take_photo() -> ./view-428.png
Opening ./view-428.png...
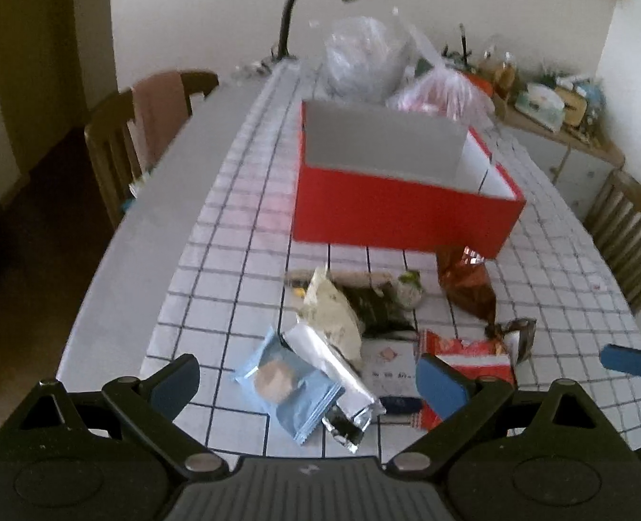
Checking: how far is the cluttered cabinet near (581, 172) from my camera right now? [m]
Approximately 0.968 meters.
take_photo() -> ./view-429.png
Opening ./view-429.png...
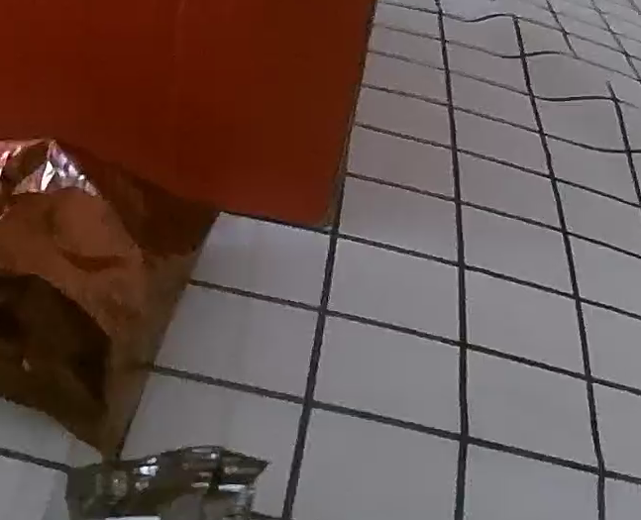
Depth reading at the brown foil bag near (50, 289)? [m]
Roughly 0.168 meters from the viewpoint.
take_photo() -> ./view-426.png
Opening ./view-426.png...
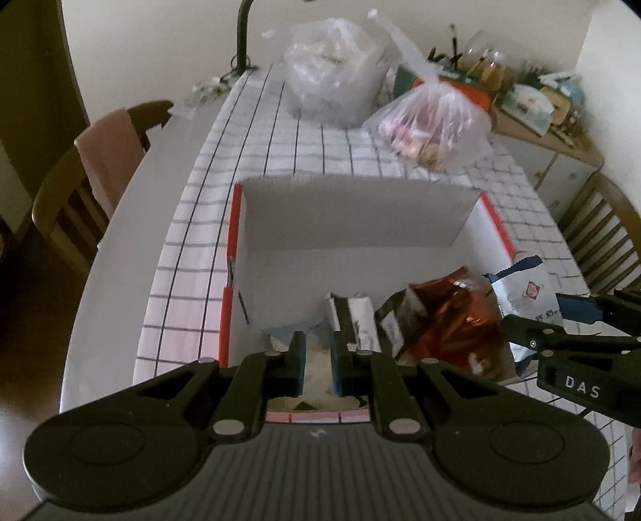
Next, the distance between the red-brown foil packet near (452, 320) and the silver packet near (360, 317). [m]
About 0.093 meters, straight-line.
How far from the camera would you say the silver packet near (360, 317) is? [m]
Roughly 0.299 meters.
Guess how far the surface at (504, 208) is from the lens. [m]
Estimated at 0.462 meters.
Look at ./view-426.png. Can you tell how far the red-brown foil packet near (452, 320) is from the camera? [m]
0.253 meters.
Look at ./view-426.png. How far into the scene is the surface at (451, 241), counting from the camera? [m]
Somewhere near 0.378 meters.
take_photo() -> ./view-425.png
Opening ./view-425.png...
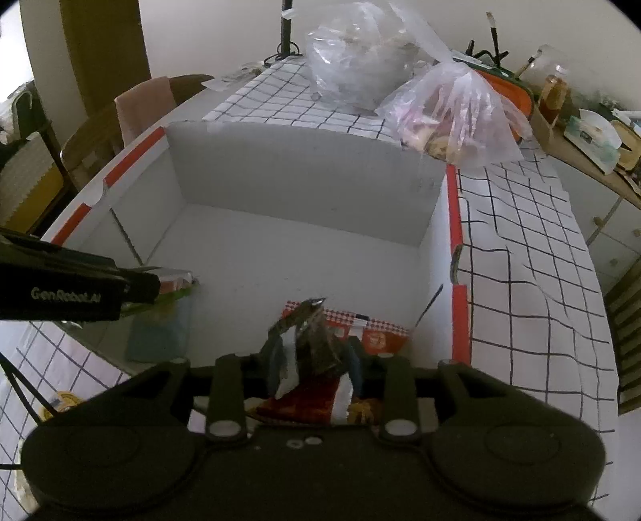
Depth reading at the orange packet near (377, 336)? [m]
The depth is 0.209 meters.
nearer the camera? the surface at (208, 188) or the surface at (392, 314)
Pretty sure it's the surface at (392, 314).
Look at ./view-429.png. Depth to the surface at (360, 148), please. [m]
Around 0.310 meters.
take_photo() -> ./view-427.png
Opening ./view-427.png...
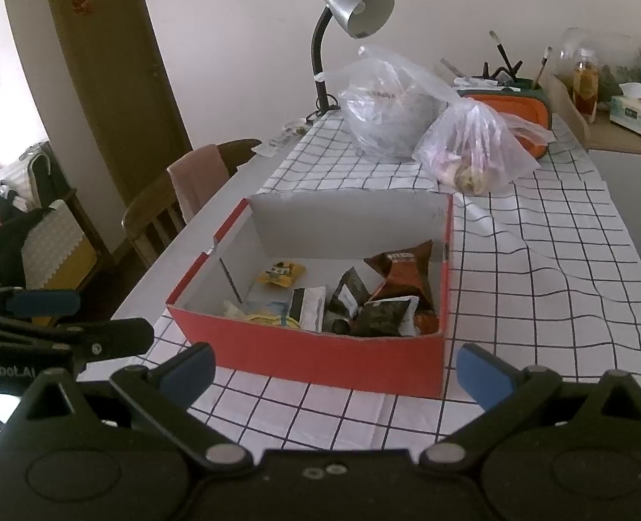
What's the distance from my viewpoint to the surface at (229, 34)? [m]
The camera is 1.025 meters from the surface at (229, 34).
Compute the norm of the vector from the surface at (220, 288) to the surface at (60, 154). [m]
They're about 1.929 meters apart.
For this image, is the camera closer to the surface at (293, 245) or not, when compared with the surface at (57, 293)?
no
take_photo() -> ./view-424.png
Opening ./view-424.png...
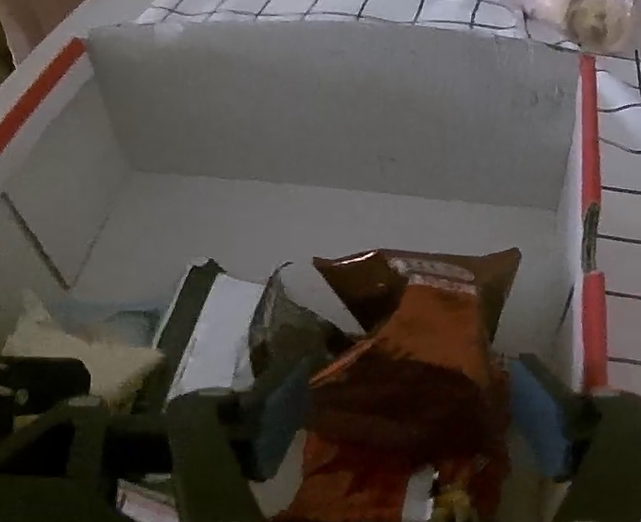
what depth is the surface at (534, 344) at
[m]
0.269 meters, roughly.
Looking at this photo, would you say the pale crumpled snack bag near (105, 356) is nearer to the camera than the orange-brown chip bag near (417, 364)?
no
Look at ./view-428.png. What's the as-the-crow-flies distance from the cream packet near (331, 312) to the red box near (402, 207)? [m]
Around 0.170 meters.
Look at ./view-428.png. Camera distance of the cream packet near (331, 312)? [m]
Looks like 0.276 meters.
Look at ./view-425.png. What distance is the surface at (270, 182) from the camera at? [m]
Somewhere near 0.280 meters.
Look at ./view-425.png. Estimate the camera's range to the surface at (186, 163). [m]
I'd estimate 0.279 meters.
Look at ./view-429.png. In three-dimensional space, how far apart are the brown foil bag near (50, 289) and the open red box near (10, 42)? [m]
Just about 0.093 meters.
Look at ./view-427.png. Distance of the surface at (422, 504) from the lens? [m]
The surface at (422, 504) sits about 0.044 meters away.
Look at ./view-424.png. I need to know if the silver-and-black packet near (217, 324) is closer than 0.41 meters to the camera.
yes
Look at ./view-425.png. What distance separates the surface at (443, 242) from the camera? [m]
Depth: 0.196 meters.
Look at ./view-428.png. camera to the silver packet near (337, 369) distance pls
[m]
I'd say 0.278 meters.
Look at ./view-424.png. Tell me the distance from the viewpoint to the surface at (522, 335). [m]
Estimated at 0.274 meters.
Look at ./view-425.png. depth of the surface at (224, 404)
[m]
Depth: 0.065 meters.
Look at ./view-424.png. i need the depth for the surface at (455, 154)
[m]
Approximately 0.302 meters.
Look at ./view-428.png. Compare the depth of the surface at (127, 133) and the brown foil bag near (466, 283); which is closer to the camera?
The closer one is the brown foil bag near (466, 283).
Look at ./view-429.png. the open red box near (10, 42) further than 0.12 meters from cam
yes
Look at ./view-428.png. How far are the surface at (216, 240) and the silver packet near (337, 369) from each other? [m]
0.224 meters
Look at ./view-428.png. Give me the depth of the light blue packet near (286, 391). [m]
That's 0.266 meters.
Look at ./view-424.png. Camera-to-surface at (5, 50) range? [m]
Approximately 0.716 meters.
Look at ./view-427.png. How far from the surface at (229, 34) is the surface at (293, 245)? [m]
About 0.901 meters.
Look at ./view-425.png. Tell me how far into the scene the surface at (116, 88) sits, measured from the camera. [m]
Its depth is about 1.538 meters.
